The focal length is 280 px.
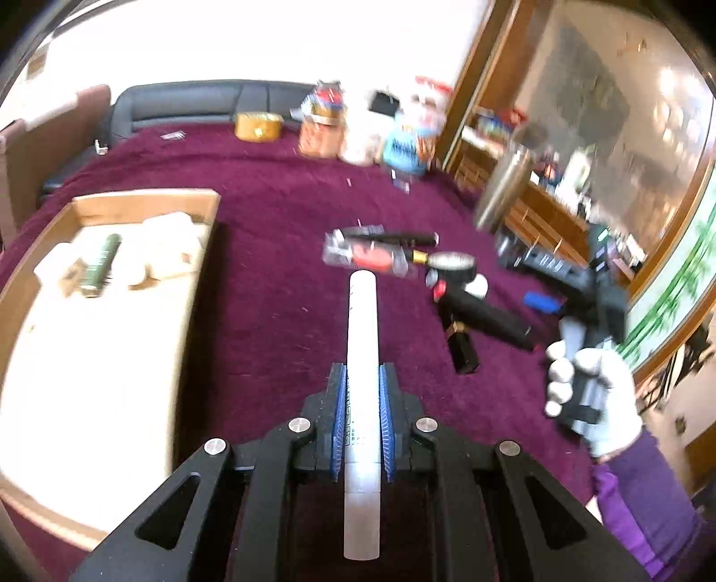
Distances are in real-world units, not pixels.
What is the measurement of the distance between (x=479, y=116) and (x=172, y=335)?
152.7 centimetres

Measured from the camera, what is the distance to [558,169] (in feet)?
2.855

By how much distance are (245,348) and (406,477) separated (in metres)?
0.158

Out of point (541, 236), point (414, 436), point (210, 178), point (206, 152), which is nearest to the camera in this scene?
point (414, 436)

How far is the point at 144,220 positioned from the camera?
0.750 feet

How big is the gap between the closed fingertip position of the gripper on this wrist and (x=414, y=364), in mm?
106

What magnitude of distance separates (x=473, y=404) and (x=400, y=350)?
81 mm

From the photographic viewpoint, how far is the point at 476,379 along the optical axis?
9.10 inches

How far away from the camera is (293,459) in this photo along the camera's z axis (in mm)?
65

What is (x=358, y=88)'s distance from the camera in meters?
0.496

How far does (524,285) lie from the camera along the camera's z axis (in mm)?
390

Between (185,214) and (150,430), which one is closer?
(150,430)

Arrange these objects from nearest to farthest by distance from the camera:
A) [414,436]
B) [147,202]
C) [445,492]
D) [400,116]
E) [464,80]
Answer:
[445,492], [414,436], [147,202], [400,116], [464,80]

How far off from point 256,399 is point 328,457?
117mm

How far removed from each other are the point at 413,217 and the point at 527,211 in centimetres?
82.5

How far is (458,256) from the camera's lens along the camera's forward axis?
0.307 metres

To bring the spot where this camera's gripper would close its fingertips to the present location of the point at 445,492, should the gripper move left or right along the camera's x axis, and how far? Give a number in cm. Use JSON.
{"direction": "right", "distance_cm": 2.0}

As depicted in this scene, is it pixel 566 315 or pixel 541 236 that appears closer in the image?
pixel 566 315

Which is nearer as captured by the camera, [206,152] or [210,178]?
[210,178]

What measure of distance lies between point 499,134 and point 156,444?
1.556 m

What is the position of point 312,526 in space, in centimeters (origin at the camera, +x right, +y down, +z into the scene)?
(-2.7, 12.8, 11.8)

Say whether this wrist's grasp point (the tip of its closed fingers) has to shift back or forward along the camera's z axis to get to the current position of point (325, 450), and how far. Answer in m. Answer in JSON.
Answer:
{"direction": "back", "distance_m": 0.062}

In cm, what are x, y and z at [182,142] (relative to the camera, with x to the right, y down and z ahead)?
(-37.6, -34.1, 42.1)

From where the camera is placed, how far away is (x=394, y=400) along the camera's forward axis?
0.091 m

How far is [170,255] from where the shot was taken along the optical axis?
18.8cm

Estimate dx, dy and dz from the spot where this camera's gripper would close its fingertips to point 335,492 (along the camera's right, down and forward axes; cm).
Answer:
(-1.4, 7.9, 0.7)

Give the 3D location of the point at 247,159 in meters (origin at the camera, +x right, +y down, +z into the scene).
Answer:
(-0.200, -0.256, 0.414)
